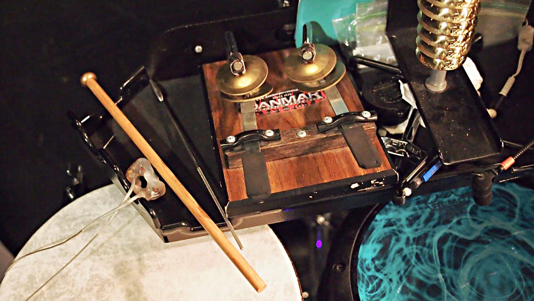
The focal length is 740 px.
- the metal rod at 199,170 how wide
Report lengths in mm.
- 6 millimetres
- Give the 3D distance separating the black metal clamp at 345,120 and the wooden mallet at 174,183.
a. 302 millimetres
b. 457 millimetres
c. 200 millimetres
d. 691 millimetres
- c. 200 millimetres
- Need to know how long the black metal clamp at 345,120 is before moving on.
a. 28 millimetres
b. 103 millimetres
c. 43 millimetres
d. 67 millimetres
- d. 67 millimetres
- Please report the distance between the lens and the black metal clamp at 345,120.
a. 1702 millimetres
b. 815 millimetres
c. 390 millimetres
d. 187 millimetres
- b. 815 millimetres
